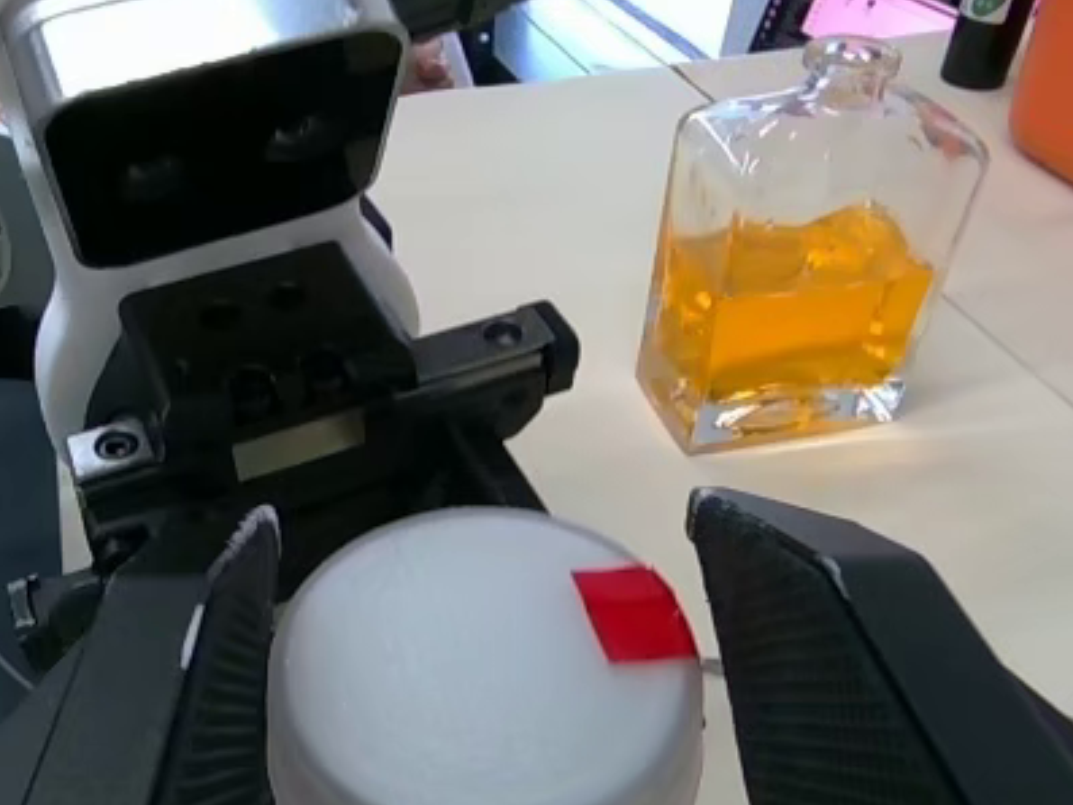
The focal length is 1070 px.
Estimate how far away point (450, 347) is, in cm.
15.1
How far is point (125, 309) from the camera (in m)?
0.15
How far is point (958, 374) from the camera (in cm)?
44.8
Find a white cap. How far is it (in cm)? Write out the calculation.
Location: (485, 782)
Edges: (268, 744), (701, 744)
Size in pixels = 701 - 268 = 433 px
True size ≈ 3.5 cm
Distance = focal length × true size / size in pixels = 1070 × 3.5 / 433 = 8.6 cm
